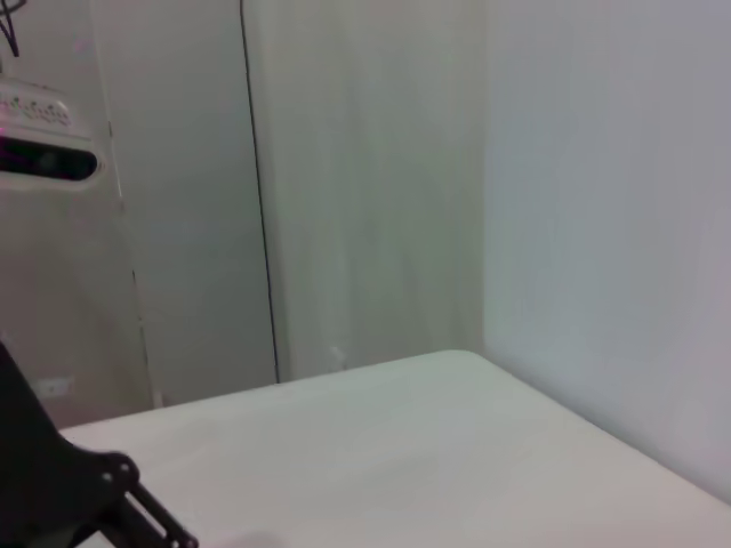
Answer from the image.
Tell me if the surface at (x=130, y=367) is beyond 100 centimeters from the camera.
Yes.
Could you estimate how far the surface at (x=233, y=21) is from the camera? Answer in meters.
Approx. 1.815 meters.
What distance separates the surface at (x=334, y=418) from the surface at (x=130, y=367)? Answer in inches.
Approx. 59.8 inches.
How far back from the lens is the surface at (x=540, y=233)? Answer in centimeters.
Approx. 66.7 centimeters.
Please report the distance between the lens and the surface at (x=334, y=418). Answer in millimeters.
Approx. 636 millimeters.
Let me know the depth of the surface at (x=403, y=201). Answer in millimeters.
Approx. 1181 millimeters.
